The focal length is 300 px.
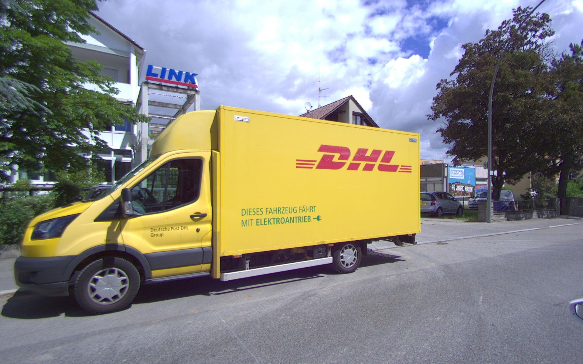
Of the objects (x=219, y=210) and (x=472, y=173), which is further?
(x=472, y=173)

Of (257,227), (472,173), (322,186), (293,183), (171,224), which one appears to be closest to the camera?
(171,224)

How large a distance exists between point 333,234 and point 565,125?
16531 mm

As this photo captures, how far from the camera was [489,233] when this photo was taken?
36.0 ft

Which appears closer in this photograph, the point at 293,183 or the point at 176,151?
the point at 176,151

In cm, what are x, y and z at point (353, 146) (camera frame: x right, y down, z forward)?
(114, -70, 572)

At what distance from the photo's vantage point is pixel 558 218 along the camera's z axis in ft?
51.9

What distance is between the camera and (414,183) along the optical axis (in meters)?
6.65

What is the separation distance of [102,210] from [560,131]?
23359mm

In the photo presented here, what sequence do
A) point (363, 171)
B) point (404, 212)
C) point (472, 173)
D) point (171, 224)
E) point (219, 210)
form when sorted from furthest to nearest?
point (472, 173) > point (404, 212) > point (363, 171) > point (219, 210) > point (171, 224)

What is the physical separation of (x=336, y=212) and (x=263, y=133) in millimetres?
1964

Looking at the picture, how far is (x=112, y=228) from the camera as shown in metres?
3.76

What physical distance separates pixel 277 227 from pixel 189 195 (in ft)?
4.80

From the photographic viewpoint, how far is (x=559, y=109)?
15.5 m

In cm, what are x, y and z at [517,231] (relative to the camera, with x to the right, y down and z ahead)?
(851, 171, 1135)

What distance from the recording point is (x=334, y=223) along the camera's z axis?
547 centimetres

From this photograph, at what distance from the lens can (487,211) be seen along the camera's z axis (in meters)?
14.7

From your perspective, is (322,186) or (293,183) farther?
(322,186)

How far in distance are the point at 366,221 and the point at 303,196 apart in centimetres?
156

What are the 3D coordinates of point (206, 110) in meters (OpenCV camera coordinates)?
(-1.31, -1.07, 4.48)

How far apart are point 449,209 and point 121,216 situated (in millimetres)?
20299

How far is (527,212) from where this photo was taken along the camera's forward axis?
17424 mm

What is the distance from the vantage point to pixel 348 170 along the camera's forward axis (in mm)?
5680
